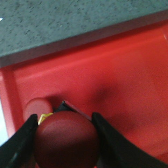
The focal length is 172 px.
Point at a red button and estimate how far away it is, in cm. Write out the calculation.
Location: (66, 138)
Endpoints: (34, 139), (98, 139)
Apparent span = 98 - 34 = 64 px
Physical span ≈ 3.3 cm
Distance from the camera = focal length * physical span / apparent span = 172 * 3.3 / 64 = 8.9 cm
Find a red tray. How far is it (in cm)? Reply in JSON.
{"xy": [121, 80], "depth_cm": 30.2}
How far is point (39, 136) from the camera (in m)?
0.088
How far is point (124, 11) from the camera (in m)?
0.231
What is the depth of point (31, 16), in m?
0.228
